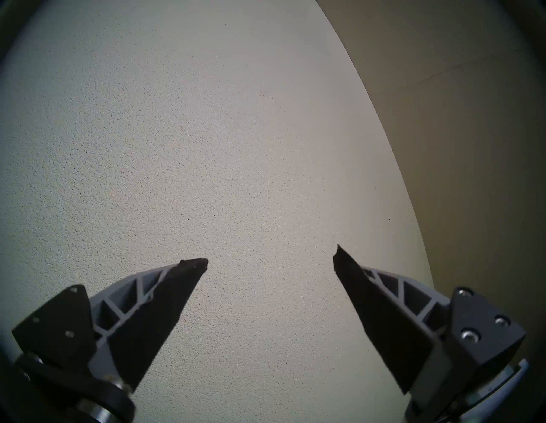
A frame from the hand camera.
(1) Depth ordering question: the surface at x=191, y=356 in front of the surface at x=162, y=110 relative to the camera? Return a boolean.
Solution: true
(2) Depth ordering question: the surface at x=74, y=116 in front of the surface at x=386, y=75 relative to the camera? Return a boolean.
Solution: true
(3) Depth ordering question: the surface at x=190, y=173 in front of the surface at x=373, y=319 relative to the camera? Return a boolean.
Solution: false
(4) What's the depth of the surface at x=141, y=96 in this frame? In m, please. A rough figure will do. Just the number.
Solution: 0.33
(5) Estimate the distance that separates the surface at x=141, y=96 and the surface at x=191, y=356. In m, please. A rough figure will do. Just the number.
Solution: 0.44
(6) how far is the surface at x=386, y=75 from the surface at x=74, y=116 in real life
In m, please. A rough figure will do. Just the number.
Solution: 1.80
